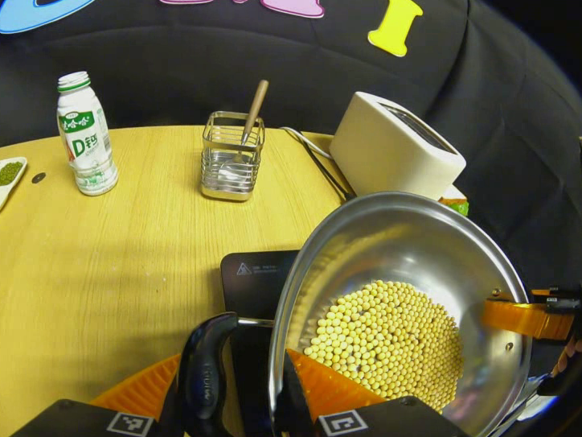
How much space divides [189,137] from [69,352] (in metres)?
0.450

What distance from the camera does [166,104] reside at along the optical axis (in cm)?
46.9

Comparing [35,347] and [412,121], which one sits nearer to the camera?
[35,347]

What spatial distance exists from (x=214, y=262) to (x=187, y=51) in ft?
1.567

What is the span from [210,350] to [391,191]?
0.598 feet

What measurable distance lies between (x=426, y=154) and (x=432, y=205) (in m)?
0.118

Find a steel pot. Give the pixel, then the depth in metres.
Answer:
(409, 249), 0.237 metres

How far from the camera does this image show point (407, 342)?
0.635 feet

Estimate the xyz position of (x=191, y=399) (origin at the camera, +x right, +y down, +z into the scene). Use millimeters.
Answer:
(-36, 85, 75)

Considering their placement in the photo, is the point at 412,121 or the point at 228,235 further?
the point at 412,121

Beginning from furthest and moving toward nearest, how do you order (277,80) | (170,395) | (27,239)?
(277,80)
(27,239)
(170,395)

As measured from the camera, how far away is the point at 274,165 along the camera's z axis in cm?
43.8

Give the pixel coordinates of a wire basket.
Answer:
(228, 156)

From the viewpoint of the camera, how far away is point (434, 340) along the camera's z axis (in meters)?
0.201

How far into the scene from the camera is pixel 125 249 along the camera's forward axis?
9.82 inches

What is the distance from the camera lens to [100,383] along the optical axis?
5.41 inches

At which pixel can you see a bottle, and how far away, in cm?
(84, 136), 21.8 cm

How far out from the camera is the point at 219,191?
12.75 inches

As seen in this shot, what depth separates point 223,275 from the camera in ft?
0.682

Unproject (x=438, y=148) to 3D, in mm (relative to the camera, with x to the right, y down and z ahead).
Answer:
(220, -116, 319)
